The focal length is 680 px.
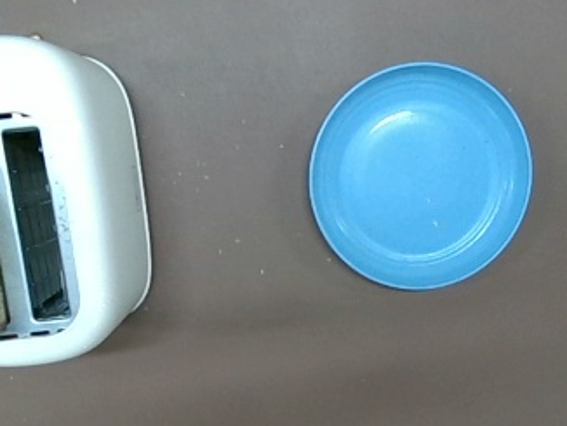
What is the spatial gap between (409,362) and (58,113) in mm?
389

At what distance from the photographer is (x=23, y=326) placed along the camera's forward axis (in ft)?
1.518

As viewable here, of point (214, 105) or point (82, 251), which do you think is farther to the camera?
point (214, 105)

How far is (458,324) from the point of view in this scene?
63.6 centimetres

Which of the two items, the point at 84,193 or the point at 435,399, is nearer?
the point at 84,193

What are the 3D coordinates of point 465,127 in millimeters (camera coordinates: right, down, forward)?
(163, -75, 610)

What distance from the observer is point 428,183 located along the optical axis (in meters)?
0.615

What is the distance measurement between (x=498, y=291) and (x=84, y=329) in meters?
0.383

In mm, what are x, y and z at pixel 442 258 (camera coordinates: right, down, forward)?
(147, 42, 618)

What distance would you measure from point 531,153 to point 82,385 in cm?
47.3

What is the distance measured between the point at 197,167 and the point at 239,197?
1.80 inches

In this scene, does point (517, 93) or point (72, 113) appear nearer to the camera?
point (72, 113)

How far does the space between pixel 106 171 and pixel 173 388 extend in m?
0.249

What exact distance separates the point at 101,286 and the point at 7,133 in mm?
119

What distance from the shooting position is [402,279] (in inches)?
24.13

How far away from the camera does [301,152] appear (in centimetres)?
61.7

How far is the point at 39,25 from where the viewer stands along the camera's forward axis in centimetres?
60.1

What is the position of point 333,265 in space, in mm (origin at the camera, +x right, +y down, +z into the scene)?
(46, 49, 628)

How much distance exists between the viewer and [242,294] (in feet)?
2.059

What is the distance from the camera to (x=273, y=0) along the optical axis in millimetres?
605

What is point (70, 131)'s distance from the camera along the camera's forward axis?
0.452 meters
